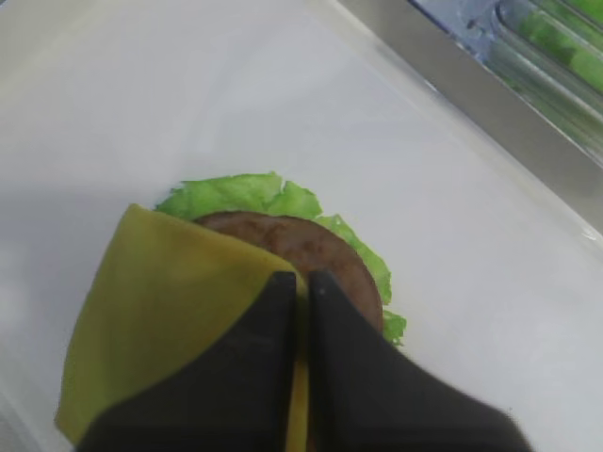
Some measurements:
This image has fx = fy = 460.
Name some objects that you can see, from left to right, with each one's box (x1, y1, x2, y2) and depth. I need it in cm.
green lettuce leaf: [155, 172, 406, 345], 17.8 cm
brown burger patty: [195, 212, 383, 331], 15.6 cm
clear plastic container: [417, 0, 603, 165], 16.3 cm
green lettuce leaf: [519, 0, 603, 91], 16.0 cm

